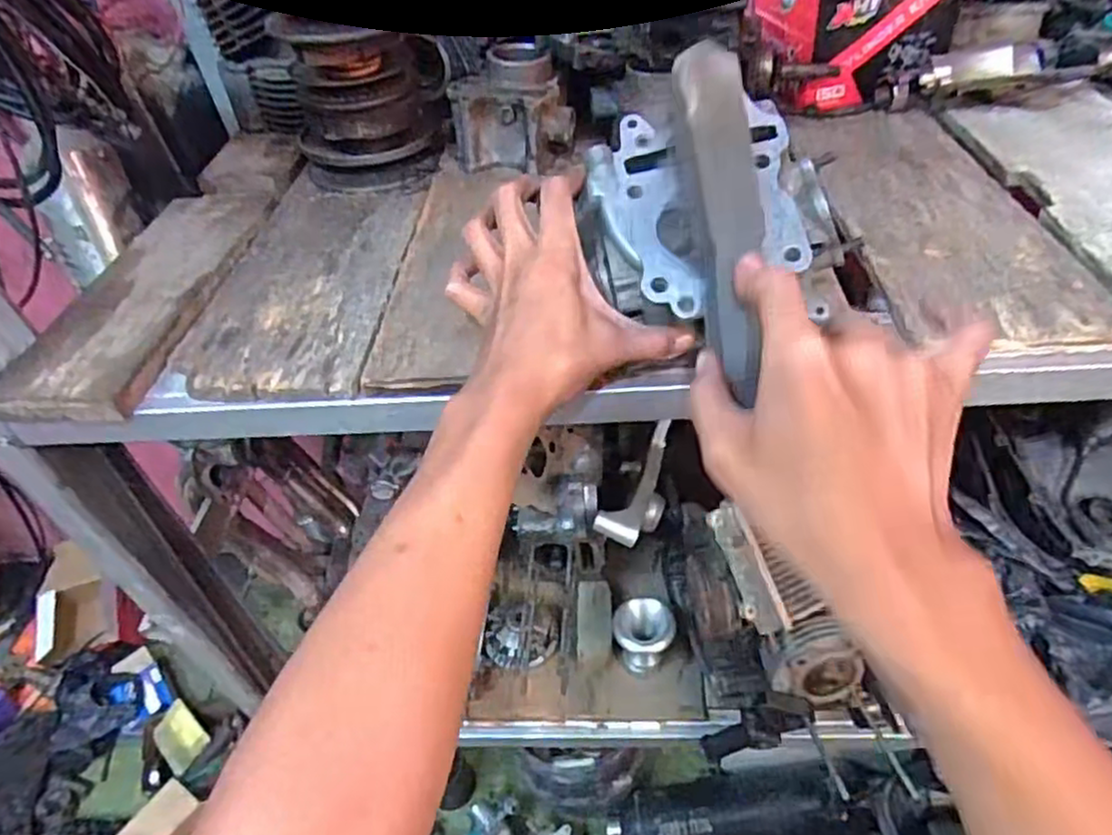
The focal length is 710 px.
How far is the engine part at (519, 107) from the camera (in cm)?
70.3
